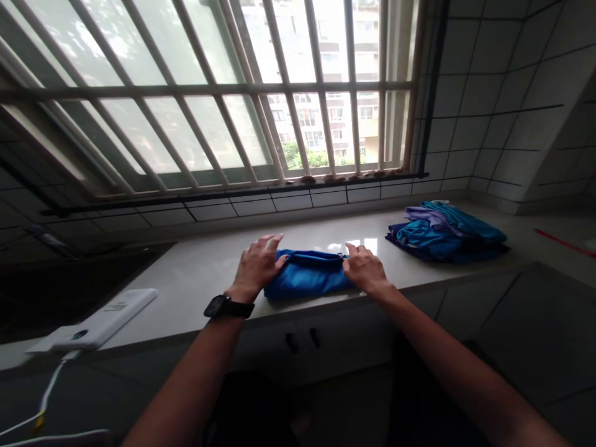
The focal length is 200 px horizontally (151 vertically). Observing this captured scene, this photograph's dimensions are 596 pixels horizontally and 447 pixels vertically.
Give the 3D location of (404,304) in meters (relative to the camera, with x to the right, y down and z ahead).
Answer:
(0.164, 0.170, 0.273)

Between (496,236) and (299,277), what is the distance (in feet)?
1.664

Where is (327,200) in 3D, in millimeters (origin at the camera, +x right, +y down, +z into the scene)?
(126, -128, 831)

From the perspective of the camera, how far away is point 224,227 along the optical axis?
919 mm

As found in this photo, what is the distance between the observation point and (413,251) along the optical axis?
460mm

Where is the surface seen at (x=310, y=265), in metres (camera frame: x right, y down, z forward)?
(0.030, 0.134, 0.470)

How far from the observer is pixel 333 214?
0.899m

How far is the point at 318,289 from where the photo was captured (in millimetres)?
426

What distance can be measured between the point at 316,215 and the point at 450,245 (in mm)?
585

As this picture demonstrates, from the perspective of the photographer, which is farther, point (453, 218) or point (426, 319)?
point (453, 218)

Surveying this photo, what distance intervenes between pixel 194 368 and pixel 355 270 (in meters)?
0.279

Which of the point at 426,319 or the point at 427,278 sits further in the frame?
the point at 427,278

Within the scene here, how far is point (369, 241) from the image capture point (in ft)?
3.281

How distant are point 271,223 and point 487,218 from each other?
910mm

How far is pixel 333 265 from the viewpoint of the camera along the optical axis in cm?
46.3

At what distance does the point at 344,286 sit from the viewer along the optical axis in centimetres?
42.4

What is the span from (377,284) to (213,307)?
0.849 feet

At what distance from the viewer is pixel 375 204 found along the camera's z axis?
33.36 inches

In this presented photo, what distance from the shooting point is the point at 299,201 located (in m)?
0.835

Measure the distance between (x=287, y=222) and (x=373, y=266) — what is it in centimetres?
62.3
